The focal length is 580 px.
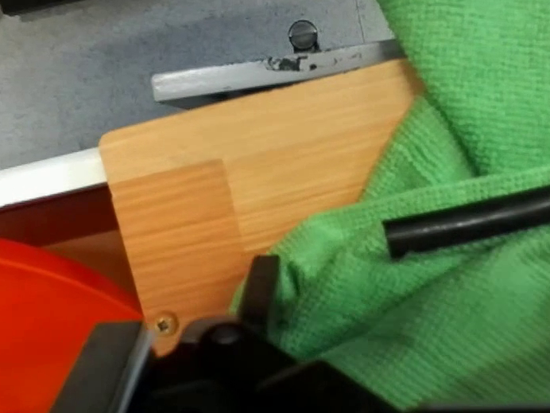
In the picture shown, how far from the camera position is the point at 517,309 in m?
0.148

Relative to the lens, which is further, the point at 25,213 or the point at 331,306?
the point at 25,213

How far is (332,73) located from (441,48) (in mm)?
47

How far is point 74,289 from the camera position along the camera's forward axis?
0.798 ft

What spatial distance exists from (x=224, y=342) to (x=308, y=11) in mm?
655

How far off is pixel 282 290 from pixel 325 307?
0.013 meters

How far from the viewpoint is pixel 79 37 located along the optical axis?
0.760 meters

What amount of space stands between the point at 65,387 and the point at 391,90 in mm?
121

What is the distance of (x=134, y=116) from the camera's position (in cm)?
76.0

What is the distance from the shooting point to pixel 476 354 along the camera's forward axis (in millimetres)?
148

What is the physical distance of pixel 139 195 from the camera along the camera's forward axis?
19.2 cm

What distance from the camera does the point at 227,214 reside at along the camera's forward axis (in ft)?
0.616

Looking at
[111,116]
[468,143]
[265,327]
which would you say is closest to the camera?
[265,327]

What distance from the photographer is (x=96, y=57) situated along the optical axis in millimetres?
760

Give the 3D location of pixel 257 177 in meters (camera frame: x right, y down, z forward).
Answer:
(-0.005, -0.009, 0.185)

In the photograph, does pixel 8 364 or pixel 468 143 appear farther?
pixel 8 364

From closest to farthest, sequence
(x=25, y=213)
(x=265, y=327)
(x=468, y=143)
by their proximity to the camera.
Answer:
1. (x=265, y=327)
2. (x=468, y=143)
3. (x=25, y=213)

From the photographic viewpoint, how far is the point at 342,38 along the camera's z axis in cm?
70.7

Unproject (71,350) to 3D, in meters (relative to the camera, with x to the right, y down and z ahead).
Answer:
(-0.087, 0.062, 0.264)

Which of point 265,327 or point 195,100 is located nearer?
point 265,327

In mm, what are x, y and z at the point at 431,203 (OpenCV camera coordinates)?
(42, -1, 155)

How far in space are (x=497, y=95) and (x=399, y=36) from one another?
3.1cm

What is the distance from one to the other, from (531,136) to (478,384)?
6.7 cm
